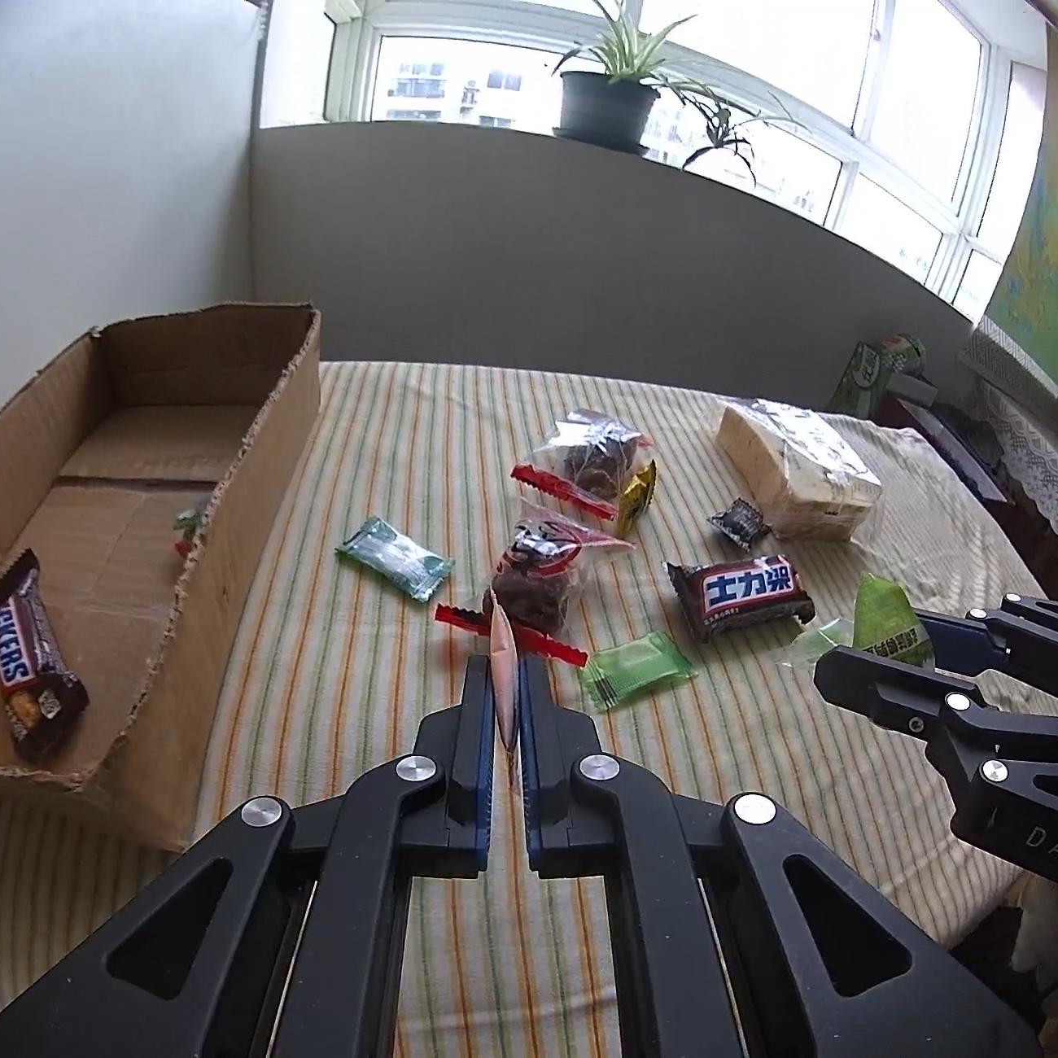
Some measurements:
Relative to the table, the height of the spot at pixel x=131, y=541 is 0 millimetres.
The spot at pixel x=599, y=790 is 80 millimetres above the table.
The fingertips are 41 millimetres off the table.
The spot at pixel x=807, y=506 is 25 millimetres above the table.
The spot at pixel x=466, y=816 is 74 millimetres above the table.
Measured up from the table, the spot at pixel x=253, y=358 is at 31 millimetres.
